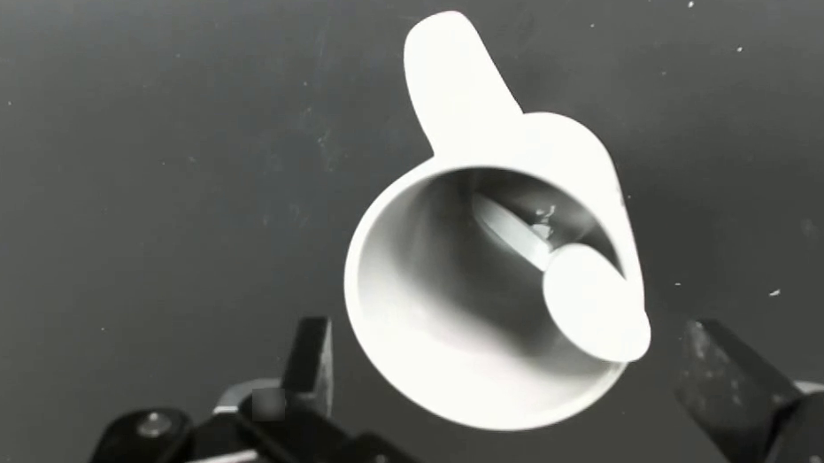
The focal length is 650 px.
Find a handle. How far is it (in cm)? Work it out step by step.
Location: (465, 103)
Endpoints: (419, 22), (480, 136)
Size in the image = sqrt((480 - 419)**2 + (136 - 22)**2) = 129 px
Actual size ~ 3.9 cm
Depth = focal length * actual size / size in the image = 650 * 3.9 / 129 = 19.7 cm
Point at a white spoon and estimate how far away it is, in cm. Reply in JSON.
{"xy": [594, 304], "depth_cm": 18.4}
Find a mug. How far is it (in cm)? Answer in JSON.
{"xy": [465, 344], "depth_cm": 23.6}
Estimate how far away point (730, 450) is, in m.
0.138
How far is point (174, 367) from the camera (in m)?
0.416
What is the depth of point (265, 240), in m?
0.357
